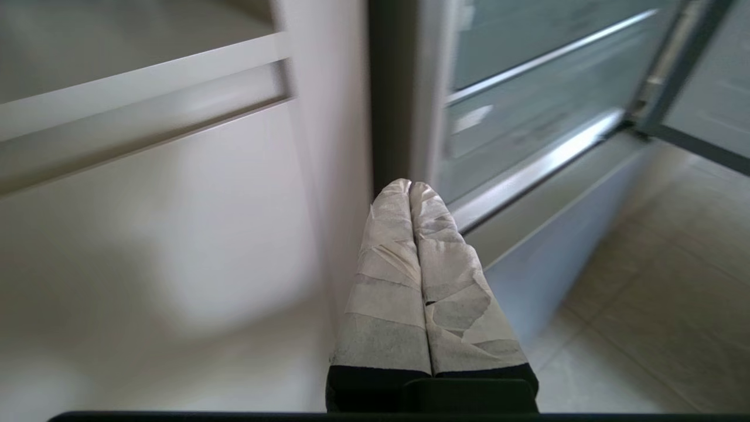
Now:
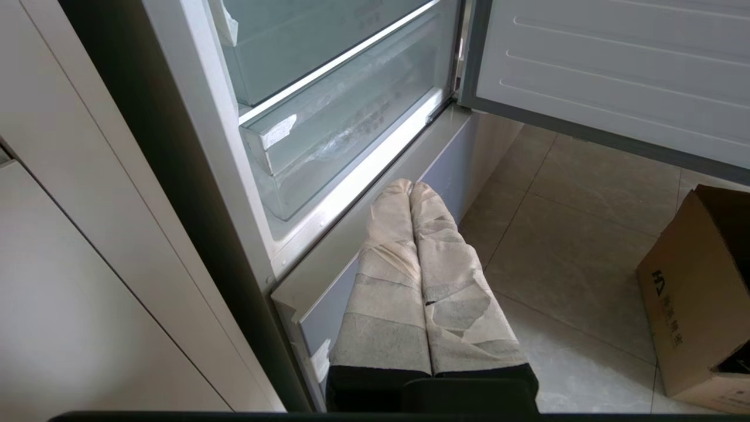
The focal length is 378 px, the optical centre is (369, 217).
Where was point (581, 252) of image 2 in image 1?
[731, 329]
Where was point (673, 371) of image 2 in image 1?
out of view
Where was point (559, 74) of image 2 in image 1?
out of view
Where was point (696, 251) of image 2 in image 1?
out of view
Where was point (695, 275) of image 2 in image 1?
out of view
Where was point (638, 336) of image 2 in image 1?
out of view
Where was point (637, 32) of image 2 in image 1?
out of view
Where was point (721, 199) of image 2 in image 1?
out of view
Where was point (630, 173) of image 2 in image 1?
out of view
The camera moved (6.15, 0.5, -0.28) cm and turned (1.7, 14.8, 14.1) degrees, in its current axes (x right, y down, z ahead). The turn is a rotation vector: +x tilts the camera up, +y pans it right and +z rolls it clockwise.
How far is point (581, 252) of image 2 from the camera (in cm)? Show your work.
Match in image 1: (731, 329)
Lens distortion: too large to triangulate
Estimated depth ≈ 147.9 cm
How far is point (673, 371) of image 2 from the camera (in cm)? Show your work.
Match in image 1: out of view, so can't triangulate
Estimated depth ≈ 106.5 cm
